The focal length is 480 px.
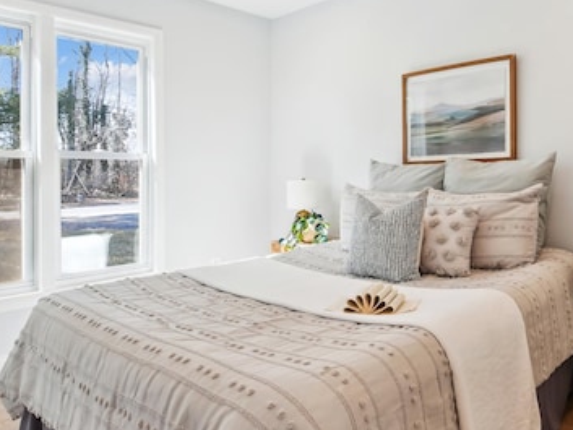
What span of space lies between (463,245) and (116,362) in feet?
5.22

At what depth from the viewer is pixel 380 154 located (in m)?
3.54

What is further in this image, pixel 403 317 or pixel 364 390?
pixel 403 317

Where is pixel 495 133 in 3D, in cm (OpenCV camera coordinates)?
(131, -51, 286)

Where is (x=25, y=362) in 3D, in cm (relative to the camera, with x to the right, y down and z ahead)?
(-102, 58, 206)

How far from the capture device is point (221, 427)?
1135mm

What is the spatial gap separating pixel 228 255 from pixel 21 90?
1.95m

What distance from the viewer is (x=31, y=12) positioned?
3.12 metres

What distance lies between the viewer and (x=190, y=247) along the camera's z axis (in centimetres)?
399

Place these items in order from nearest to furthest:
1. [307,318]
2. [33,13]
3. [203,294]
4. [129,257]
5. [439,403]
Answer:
[439,403] < [307,318] < [203,294] < [33,13] < [129,257]

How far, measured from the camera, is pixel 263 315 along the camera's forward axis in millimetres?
1763

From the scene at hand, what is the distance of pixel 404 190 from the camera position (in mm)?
3017

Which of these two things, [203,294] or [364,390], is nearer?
[364,390]

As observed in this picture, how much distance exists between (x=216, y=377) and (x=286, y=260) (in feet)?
4.97

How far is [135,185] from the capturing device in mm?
3767

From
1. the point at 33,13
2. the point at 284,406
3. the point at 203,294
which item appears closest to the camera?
the point at 284,406

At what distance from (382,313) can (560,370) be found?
49.2 inches

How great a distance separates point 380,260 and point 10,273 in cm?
240

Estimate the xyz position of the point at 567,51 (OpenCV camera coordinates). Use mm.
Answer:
(1598, -931, 2543)

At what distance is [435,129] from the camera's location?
3151 mm

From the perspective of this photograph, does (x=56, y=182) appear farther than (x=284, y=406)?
Yes

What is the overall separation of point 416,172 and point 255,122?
72.4 inches

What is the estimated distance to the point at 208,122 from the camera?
159 inches
